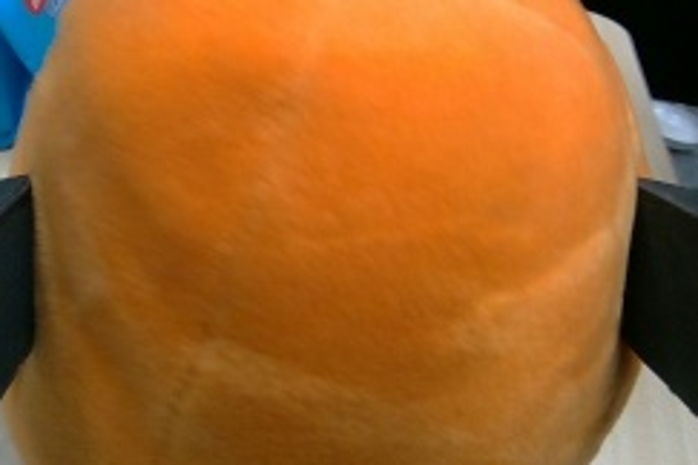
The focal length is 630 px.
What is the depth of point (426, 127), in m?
0.06
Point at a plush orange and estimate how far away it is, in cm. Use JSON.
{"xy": [326, 147], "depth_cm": 6.4}
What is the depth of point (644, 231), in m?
0.09
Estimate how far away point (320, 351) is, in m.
0.07
